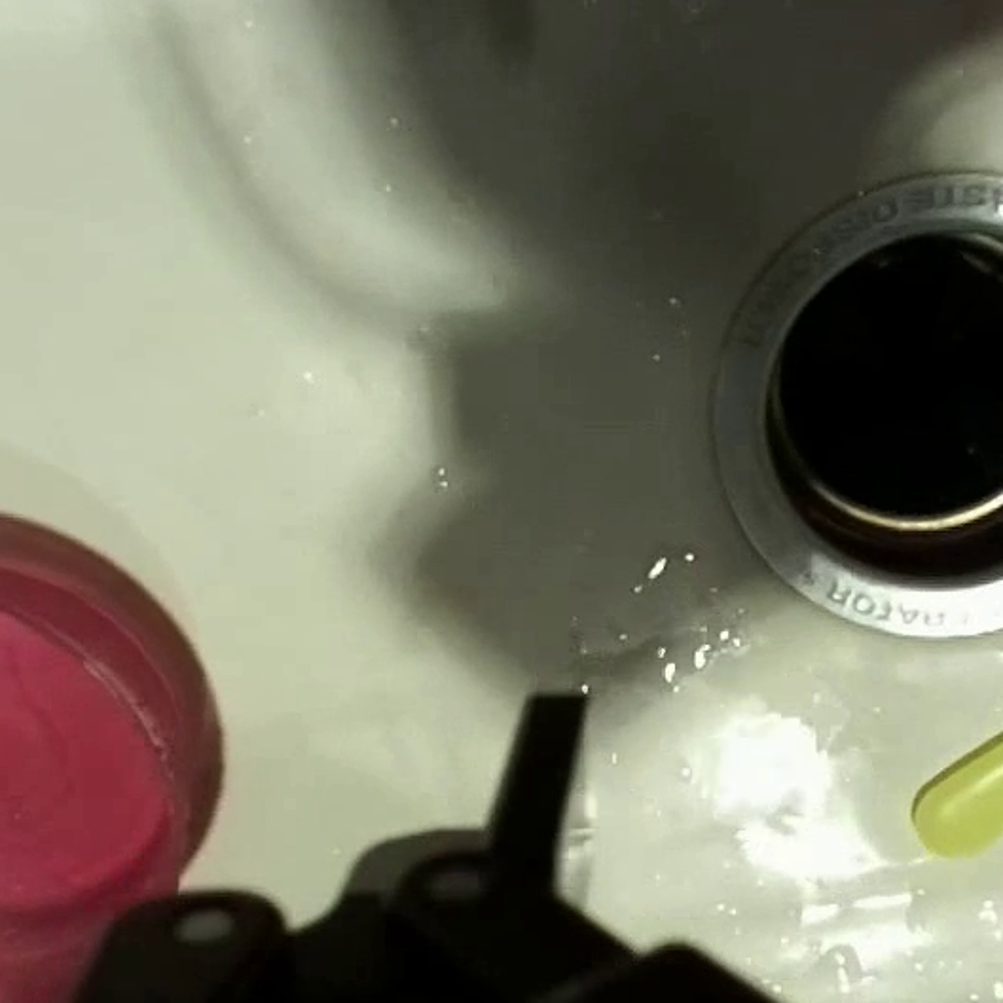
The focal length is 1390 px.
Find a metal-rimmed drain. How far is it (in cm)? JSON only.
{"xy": [947, 385], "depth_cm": 33.9}
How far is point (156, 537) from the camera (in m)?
0.339
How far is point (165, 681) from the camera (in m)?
0.343
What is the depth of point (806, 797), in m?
0.368
